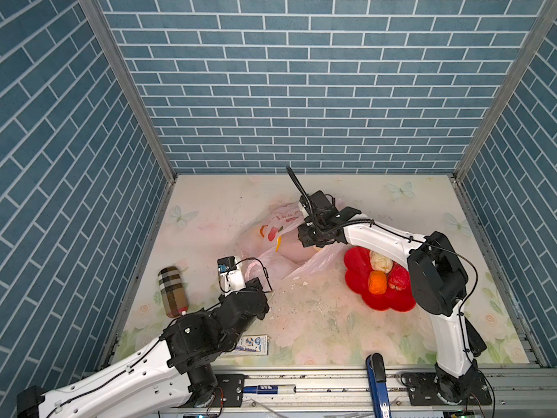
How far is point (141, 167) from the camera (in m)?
1.059
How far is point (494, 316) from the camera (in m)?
0.877
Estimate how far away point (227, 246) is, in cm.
102.8
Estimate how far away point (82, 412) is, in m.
0.438
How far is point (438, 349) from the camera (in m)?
0.643
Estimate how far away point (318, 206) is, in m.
0.755
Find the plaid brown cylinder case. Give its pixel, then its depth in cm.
(170, 278), 91.2 cm
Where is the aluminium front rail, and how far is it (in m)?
(431, 389), 0.749 m
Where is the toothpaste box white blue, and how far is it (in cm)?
(251, 344), 81.1 cm
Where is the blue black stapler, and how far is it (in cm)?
(374, 361), 75.4 cm
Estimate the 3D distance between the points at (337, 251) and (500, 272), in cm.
60.7
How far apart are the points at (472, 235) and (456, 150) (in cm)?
33.8
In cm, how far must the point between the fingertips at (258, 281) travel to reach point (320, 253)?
17.8
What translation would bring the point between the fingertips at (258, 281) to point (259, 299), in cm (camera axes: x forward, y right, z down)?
-18.8, 3.0, -1.5
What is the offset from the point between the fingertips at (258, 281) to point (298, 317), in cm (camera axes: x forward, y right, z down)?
11.3, 9.6, 13.4
